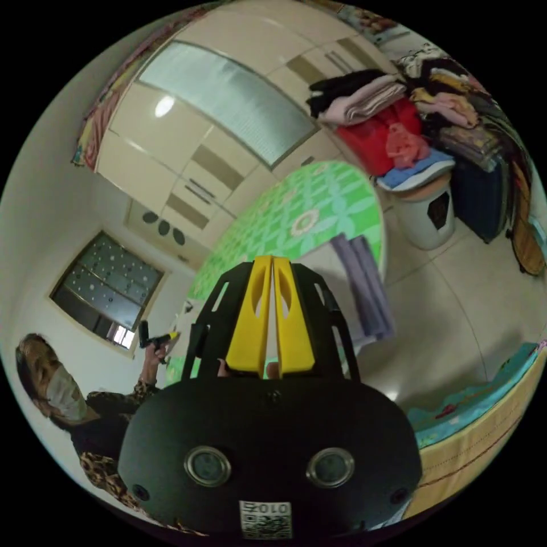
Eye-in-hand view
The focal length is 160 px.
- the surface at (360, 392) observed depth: 4.4 centimetres
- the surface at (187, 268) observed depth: 242.4 centimetres
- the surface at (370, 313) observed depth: 12.4 centimetres
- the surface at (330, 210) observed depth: 24.6 centimetres
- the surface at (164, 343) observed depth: 56.3 centimetres
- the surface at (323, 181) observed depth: 32.6 centimetres
